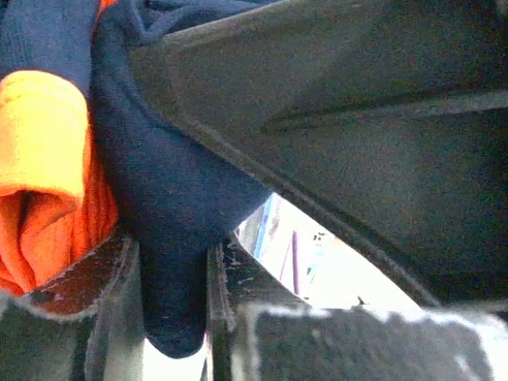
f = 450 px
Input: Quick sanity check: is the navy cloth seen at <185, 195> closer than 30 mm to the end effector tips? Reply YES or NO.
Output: NO
